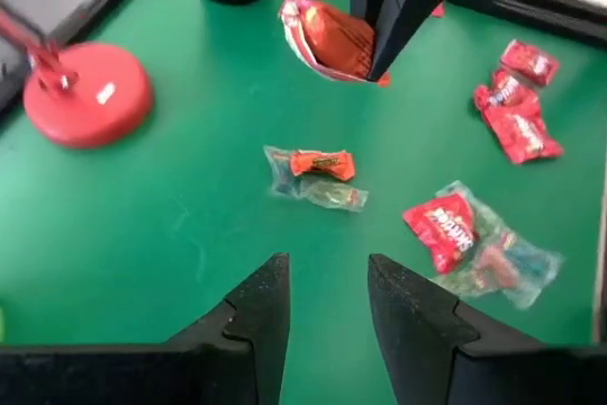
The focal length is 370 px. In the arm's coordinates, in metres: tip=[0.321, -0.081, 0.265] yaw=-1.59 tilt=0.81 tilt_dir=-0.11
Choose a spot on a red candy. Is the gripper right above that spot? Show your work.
Red candy: at (441, 219)
Spot straight below the gripper: (282, 349)
Offset right in the picture ≈ 0.172 m
Offset up in the picture ≈ 0.133 m
Picture right, in the arm's axes = (cos(yaw), sin(yaw)) = (cos(-1.59), sin(-1.59)) = (-0.019, -1.000)
Picture up, in the arm's axes = (-sin(yaw), cos(yaw)) = (1.000, -0.019)
Move = offset right · picture right + offset up · picture up = 0.172 · (-0.019, -1.000) + 0.133 · (1.000, -0.019) = (0.130, -0.175) m
Target = tip + move = (0.321, -0.081) + (0.130, -0.175) = (0.451, -0.256) m
Distance to move = √(0.130² + (-0.175)²) = 0.218 m
Lined up (within 0.02 m)? 0.218 ≥ 0.02, so no
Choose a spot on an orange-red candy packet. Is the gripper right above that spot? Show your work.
Orange-red candy packet: at (310, 161)
Spot straight below the gripper: (282, 349)
Offset right in the picture ≈ 0.027 m
Offset up in the picture ≈ 0.199 m
Picture right, in the arm's axes = (cos(yaw), sin(yaw)) = (cos(-1.59), sin(-1.59)) = (-0.019, -1.000)
Picture up, in the arm's axes = (-sin(yaw), cos(yaw)) = (1.000, -0.019)
Move = offset right · picture right + offset up · picture up = 0.027 · (-0.019, -1.000) + 0.199 · (1.000, -0.019) = (0.198, -0.031) m
Target = tip + move = (0.321, -0.081) + (0.198, -0.031) = (0.519, -0.112) m
Distance to move = √(0.198² + (-0.031)²) = 0.200 m
Lined up (within 0.02 m)? 0.200 ≥ 0.02, so no
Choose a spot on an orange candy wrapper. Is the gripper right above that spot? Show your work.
Orange candy wrapper: at (331, 37)
Spot straight below the gripper: (282, 349)
Offset right in the picture ≈ 0.007 m
Offset up in the picture ≈ 0.119 m
Picture right, in the arm's axes = (cos(yaw), sin(yaw)) = (cos(-1.59), sin(-1.59)) = (-0.019, -1.000)
Picture up, in the arm's axes = (-sin(yaw), cos(yaw)) = (1.000, -0.019)
Move = offset right · picture right + offset up · picture up = 0.007 · (-0.019, -1.000) + 0.119 · (1.000, -0.019) = (0.119, -0.009) m
Target = tip + move = (0.321, -0.081) + (0.119, -0.009) = (0.440, -0.090) m
Distance to move = √(0.119² + (-0.009)²) = 0.119 m
Lined up (within 0.02 m)? 0.119 ≥ 0.02, so no
